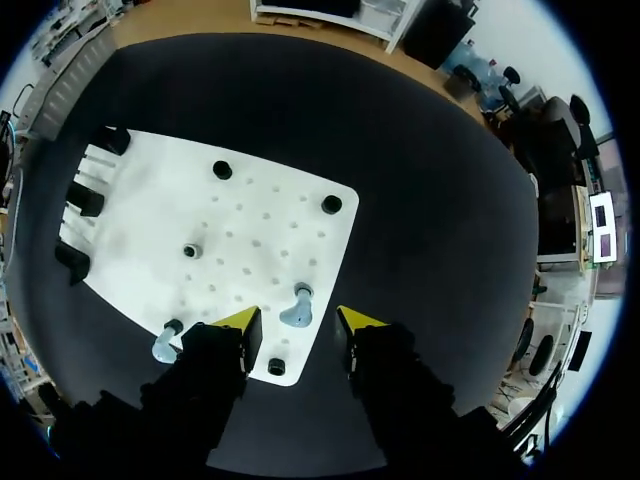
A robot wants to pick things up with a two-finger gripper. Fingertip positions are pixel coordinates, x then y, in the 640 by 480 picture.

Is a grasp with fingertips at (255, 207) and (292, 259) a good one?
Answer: No

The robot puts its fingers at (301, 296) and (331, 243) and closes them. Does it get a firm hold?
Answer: No

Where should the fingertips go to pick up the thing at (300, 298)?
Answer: [[281, 283], [315, 324]]

